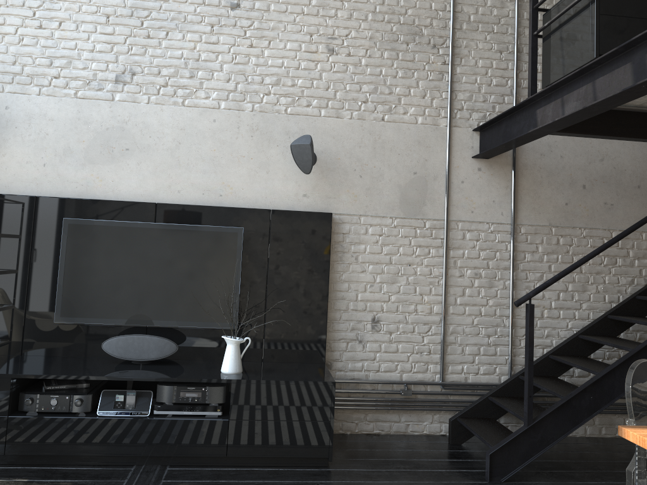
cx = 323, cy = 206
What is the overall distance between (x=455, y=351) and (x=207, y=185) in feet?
7.88

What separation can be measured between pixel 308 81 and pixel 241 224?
4.26ft

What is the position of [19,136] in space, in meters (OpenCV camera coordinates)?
(-2.33, -0.54, 4.28)

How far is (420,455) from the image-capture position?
13.0 ft

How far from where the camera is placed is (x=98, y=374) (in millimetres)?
3584

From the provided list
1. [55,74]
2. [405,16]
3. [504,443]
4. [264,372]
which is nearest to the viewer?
[504,443]

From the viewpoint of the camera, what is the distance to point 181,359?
4.19m

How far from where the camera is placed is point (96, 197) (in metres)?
4.31

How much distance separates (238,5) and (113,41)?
1.03 m

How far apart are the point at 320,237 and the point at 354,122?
39.1 inches

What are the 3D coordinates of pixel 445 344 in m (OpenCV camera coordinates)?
(0.99, 1.12, 4.53)

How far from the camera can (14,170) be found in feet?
14.0

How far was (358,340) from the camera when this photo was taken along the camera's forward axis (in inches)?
175

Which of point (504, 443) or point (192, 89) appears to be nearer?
point (504, 443)

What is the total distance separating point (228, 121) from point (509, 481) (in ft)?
10.7

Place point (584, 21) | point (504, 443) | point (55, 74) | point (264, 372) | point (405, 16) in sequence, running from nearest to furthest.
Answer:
point (584, 21) → point (504, 443) → point (264, 372) → point (55, 74) → point (405, 16)

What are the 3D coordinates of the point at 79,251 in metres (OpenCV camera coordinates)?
(-1.79, 0.33, 4.11)

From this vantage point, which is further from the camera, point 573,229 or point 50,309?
point 573,229

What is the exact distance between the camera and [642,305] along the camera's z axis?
4515 mm

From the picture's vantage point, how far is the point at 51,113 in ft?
14.2

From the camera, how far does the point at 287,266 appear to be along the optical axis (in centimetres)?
434

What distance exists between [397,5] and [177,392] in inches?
137
